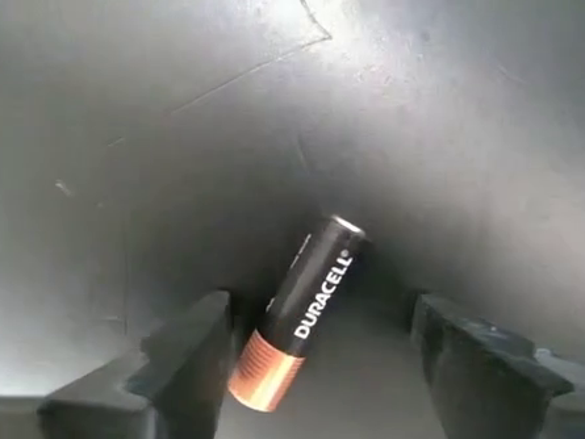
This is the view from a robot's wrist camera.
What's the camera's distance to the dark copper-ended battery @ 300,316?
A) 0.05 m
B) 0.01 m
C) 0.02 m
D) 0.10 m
D
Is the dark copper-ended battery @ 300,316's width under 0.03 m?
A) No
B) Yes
B
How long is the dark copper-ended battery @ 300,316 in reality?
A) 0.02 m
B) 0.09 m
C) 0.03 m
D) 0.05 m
D
